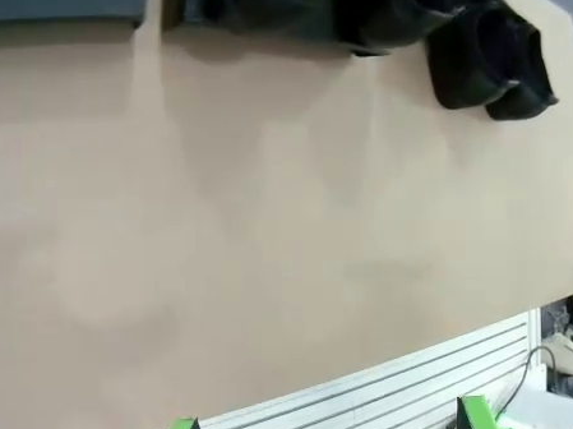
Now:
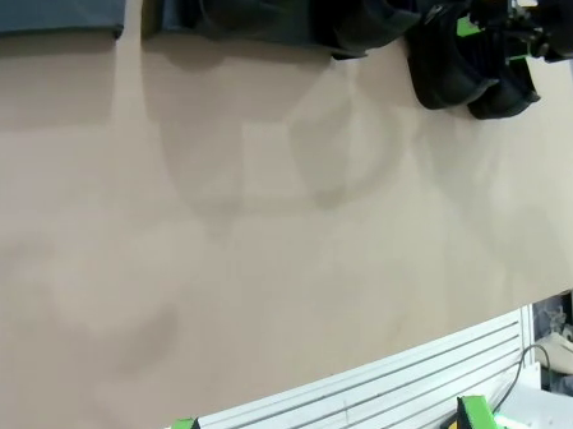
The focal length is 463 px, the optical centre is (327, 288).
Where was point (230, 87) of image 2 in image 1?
[249, 82]
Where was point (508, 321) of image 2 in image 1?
[516, 322]
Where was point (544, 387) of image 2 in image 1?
[548, 388]
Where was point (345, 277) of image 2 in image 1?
[360, 278]
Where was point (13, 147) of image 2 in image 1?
[25, 139]
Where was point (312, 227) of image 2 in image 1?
[328, 227]
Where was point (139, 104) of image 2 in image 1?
[156, 96]
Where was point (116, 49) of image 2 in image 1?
[135, 40]
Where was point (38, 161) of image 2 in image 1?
[51, 154]
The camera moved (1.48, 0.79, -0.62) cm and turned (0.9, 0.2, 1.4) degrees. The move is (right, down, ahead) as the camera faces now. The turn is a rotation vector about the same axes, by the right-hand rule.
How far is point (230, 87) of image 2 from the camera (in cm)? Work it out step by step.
In image 1: (249, 82)
Lens distortion: too large to triangulate
Depth by eye ≈ 42.2 cm
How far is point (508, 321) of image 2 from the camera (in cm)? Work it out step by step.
In image 1: (516, 322)
Lens distortion: too large to triangulate
Depth by eye ≈ 92.0 cm
